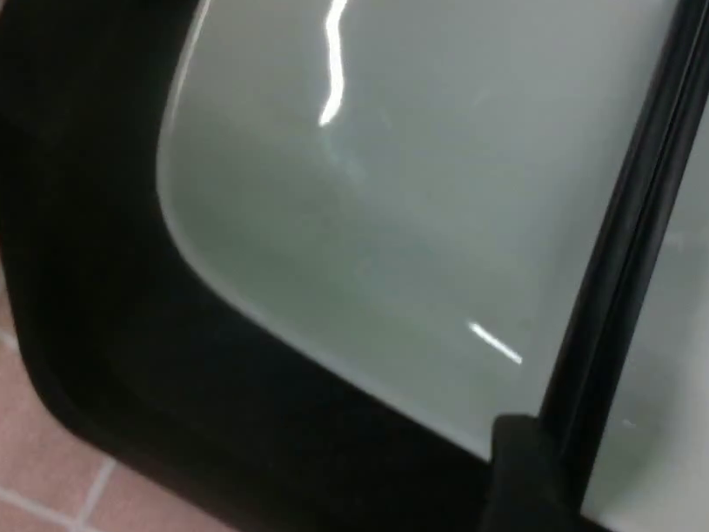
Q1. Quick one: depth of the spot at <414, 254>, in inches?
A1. It's about 7.4 in away.

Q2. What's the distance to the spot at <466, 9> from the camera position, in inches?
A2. I'd estimate 7.1 in.

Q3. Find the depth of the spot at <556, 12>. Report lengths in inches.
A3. It's 6.9 in away.

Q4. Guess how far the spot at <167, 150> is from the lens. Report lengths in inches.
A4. The camera is 7.7 in from the spot at <167, 150>.

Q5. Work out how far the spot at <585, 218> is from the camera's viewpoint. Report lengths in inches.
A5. Looks like 7.1 in.

